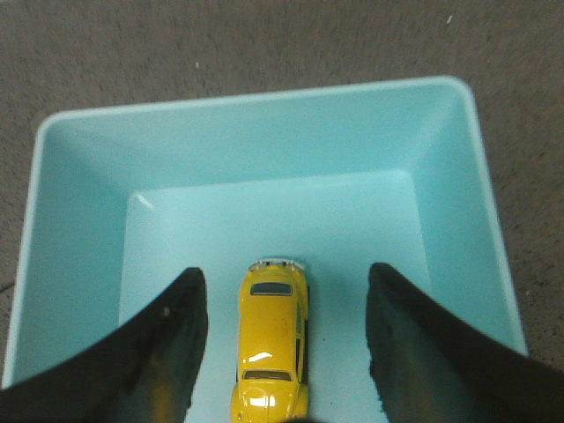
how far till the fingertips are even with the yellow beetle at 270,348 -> 4.1 inches.
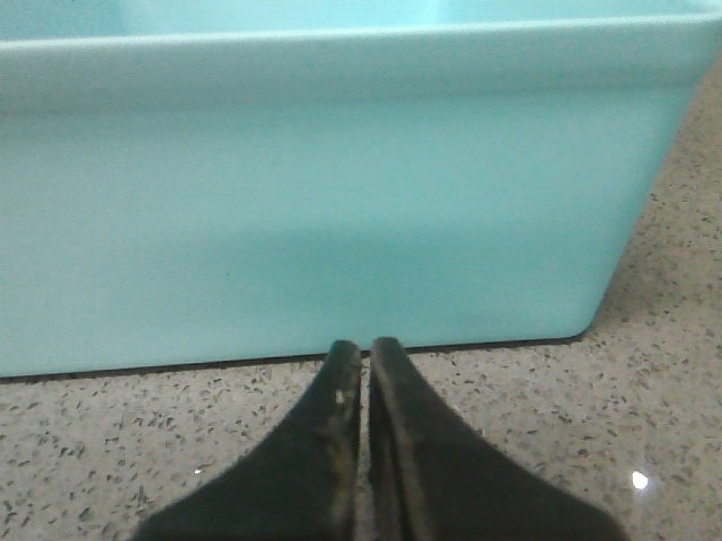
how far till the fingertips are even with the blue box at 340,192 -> 1.4 inches.
